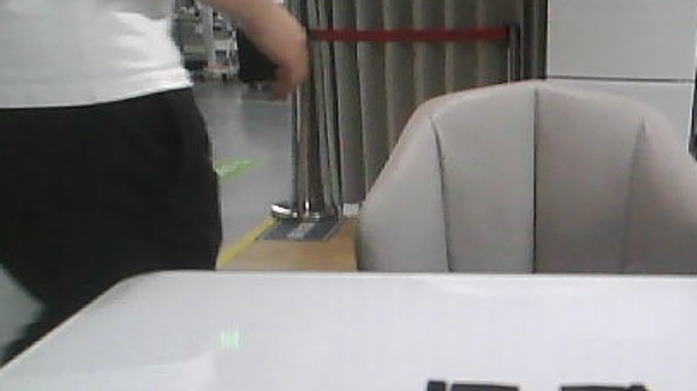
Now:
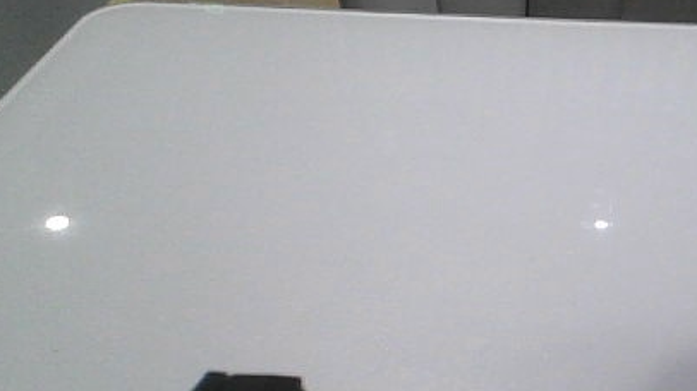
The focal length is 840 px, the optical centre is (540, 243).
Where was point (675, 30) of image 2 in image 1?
[674, 282]
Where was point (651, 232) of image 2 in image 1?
out of view
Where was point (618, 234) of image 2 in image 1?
out of view
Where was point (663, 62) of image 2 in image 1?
[665, 306]
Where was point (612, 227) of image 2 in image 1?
out of view
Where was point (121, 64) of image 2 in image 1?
[147, 316]
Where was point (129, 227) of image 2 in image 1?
out of view
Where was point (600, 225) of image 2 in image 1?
out of view
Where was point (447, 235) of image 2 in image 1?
out of view
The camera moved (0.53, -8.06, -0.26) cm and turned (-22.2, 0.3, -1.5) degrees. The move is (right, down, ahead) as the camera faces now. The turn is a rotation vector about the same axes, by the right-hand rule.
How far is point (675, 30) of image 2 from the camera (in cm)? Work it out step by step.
In image 1: (674, 282)
Lens distortion: small
Without the rotation = (674, 282) rotated by (22.2, -0.3, 1.5) degrees = (681, -51)
Parallax in y = -51 - 30 = -81 px
Pixels from centre = -51 - 243 = -294 px
Depth = (focal length * move down - pixels from centre * move ahead) / parallax = (840 * (-8.06) - (-294) * (-0.26)) / (-81) = (-6770.4 - 76.44) / (-81) = -6846.84 / (-81) = 84.5 cm
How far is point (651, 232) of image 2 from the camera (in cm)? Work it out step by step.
In image 1: out of view, so can't triangulate
Depth ≈ 57.4 cm
